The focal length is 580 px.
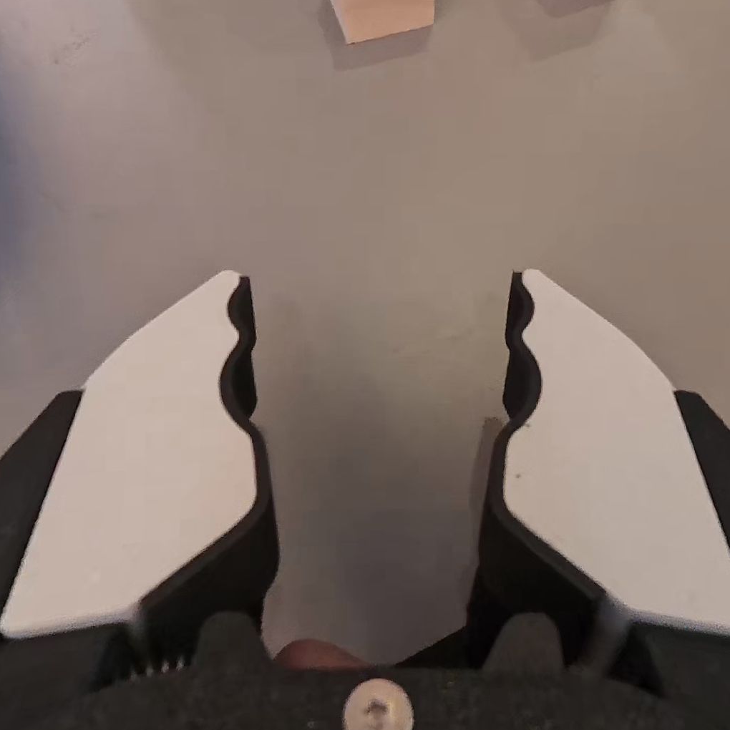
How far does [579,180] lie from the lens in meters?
0.20

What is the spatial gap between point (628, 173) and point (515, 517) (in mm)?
176

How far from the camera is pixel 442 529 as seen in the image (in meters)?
0.16

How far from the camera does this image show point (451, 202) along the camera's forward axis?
20.2cm

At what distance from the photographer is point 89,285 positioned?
201mm

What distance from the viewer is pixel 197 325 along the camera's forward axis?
10.6 cm

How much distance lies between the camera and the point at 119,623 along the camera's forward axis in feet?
0.21

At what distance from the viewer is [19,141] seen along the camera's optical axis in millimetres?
228

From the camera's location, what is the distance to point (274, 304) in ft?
0.64

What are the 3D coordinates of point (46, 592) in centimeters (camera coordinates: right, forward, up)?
(-3.4, 6.6, -2.4)

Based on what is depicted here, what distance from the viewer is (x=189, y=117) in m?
0.23

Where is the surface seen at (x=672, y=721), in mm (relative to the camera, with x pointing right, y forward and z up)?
(26, 51, -30)

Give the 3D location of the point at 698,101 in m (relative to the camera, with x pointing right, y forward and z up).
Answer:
(0.131, 0.210, 0.104)
